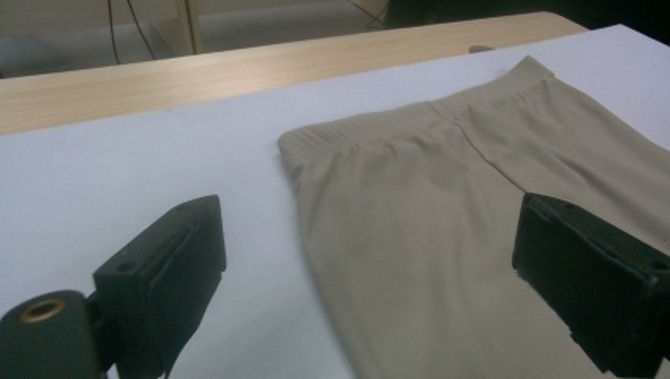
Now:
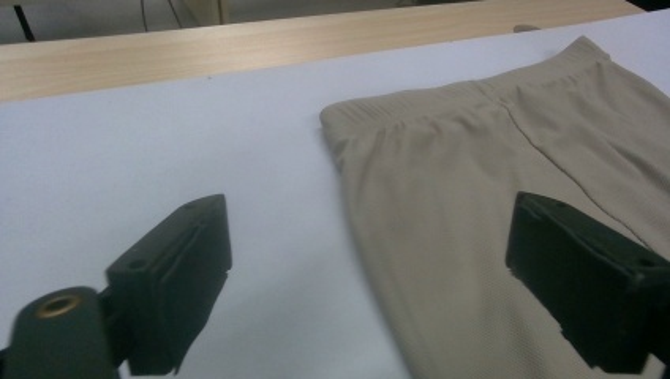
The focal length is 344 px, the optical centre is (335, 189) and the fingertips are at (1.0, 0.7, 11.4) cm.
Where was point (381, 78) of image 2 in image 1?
[339, 102]
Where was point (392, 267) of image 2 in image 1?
[347, 288]
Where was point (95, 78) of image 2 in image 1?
[52, 114]
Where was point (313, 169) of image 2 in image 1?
[270, 196]
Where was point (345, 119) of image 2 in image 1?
[301, 144]
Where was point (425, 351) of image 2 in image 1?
[379, 368]
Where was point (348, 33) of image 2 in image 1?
[311, 60]
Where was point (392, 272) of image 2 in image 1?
[347, 293]
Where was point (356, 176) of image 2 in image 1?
[311, 200]
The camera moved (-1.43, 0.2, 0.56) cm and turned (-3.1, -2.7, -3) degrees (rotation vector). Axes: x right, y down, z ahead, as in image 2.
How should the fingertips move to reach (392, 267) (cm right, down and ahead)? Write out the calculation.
Same point in image 1: (347, 288)
Lens distortion: small
Corrected for the turn = (347, 288) rotated by (3.1, 2.7, 3) degrees = (358, 269)
Parallax in x = 358 − 392 = -34 px
Pixels from centre = 358 − 335 = 23 px
Depth = (focal length × move right − pixels from centre × move ahead) / parallax = (344 × (-1.43) − 23 × 0.56) / (-34) = (-491.92 − 12.88) / (-34) = -504.8 / (-34) = 14.8 cm
Right of the camera = (x − centre x) × depth / focal length = (392 − 335) × 14.8 / 344 = 2.5 cm
Down from the camera = (y − centre y) × depth / focal length = (267 − 189) × 14.8 / 344 = 3.4 cm
From the fingertips = (right, down, depth) − fingertips = (2.5, 3.4, 14.8) − (1.0, 0.7, 11.4) = (1.5, 2.7, 3.4) cm
Would the fingertips close on that exact spot? no
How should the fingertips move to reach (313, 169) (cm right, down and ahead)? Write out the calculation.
Same point in image 1: (270, 196)
Lens distortion: small
Corrected for the turn = (270, 196) rotated by (3.1, 2.7, 3) degrees = (287, 174)
Parallax in x = 287 − 313 = -26 px
Pixels from centre = 287 − 335 = -48 px
Depth = (focal length × move right − pixels from centre × move ahead) / parallax = (344 × (-1.43) − (-48) × 0.56) / (-26) = (-491.92 − (-26.88)) / (-26) = -465.04 / (-26) = 17.9 cm
Right of the camera = (x − centre x) × depth / focal length = (313 − 335) × 17.9 / 344 = -1.1 cm
Down from the camera = (y − centre y) × depth / focal length = (169 − 189) × 17.9 / 344 = -1.0 cm
From the fingertips = (right, down, depth) − fingertips = (-1.1, -1.0, 17.9) − (1.0, 0.7, 11.4) = (-2.1, -1.7, 6.5) cm
Would the fingertips close on that exact spot? no
